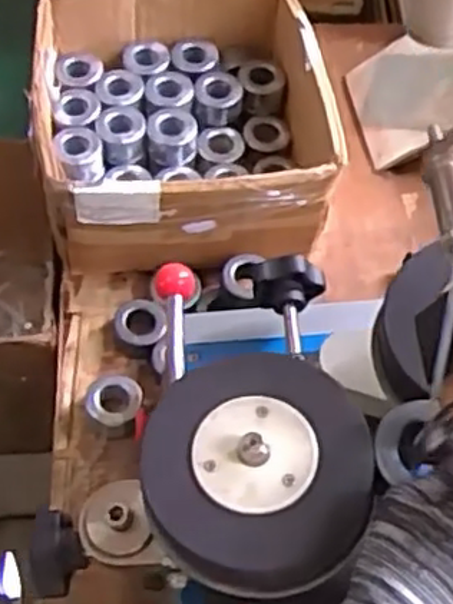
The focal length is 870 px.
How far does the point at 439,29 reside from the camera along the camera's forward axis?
221mm

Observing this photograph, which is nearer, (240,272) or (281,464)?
(281,464)

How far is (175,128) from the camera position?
1074mm

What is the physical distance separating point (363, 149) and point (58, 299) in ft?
1.515

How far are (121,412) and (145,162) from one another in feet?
1.098

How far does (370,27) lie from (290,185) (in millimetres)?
486

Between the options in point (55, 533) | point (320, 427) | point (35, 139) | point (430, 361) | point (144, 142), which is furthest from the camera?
point (144, 142)

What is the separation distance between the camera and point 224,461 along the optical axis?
1.616 feet

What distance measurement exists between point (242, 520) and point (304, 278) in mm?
301

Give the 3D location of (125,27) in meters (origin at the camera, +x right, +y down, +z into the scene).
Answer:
(-0.129, -0.349, 1.109)

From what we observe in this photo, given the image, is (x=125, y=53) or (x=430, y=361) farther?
(x=125, y=53)

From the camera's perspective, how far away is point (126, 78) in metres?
1.105

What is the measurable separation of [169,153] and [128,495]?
58.2 centimetres

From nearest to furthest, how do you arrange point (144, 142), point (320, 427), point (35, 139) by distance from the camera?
point (320, 427), point (35, 139), point (144, 142)

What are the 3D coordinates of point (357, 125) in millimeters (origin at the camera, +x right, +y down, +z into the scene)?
(176, -239, 1200)

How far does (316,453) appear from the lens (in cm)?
49.5

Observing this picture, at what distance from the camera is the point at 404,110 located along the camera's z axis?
1.139 meters

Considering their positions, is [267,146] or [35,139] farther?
[267,146]

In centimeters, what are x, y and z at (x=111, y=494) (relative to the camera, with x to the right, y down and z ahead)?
(-8.0, 13.5, 59.7)

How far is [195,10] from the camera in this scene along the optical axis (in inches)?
43.62

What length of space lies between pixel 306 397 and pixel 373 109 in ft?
2.480

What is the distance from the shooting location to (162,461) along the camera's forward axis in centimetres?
49.8

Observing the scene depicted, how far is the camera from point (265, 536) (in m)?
0.476
